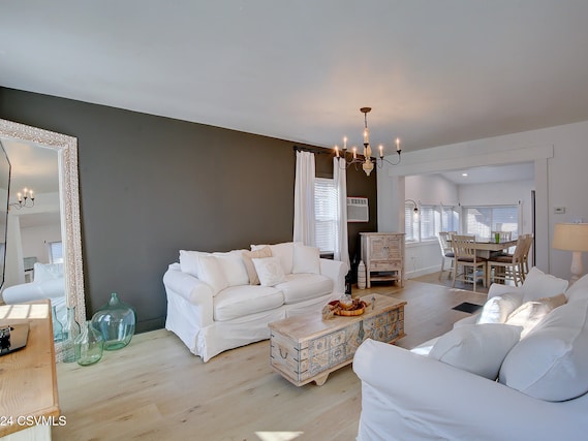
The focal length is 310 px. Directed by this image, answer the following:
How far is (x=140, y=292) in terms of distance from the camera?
11.4 feet

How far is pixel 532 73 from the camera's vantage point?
246cm

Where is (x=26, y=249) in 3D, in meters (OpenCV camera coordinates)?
(-2.32, 0.25, 2.76)

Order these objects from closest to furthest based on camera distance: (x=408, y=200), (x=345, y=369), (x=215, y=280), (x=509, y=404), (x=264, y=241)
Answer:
(x=509, y=404), (x=345, y=369), (x=215, y=280), (x=264, y=241), (x=408, y=200)

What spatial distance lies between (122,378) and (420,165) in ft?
16.8

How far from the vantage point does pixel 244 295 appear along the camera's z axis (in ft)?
9.99

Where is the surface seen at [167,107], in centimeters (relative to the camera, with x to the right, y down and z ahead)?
(-134, -120, 333)

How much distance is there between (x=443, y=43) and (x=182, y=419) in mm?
3006

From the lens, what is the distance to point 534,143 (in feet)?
13.5

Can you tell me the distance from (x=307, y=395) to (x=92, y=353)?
6.71 feet

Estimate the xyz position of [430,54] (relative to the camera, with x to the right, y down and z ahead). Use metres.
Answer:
(0.99, -1.20, 2.17)

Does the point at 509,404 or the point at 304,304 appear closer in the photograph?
the point at 509,404

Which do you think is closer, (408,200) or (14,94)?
(14,94)

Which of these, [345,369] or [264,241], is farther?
[264,241]

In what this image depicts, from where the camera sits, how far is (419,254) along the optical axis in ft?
21.8

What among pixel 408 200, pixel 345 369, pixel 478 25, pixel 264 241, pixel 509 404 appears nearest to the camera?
pixel 509 404

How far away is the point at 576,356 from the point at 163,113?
3849 millimetres

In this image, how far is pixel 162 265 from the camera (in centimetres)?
361

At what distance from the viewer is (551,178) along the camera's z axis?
13.1 feet

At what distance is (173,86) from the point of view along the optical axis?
276 cm

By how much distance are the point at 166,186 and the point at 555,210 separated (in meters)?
5.02

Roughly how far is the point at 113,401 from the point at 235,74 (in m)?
2.59

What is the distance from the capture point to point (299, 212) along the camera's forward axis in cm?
481
